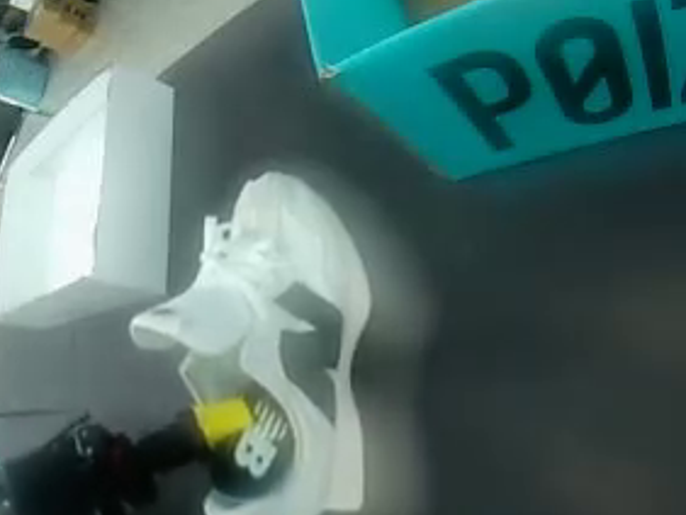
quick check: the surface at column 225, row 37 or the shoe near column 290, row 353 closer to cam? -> The shoe near column 290, row 353.
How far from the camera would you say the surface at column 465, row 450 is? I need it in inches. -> Its depth is about 13.0in.
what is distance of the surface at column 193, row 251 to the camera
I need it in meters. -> Its depth is about 0.549m.
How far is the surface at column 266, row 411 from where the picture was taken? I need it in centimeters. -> Roughly 35.2cm.
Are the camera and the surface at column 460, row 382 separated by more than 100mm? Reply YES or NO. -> YES
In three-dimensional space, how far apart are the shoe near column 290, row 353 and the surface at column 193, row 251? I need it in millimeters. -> 235mm
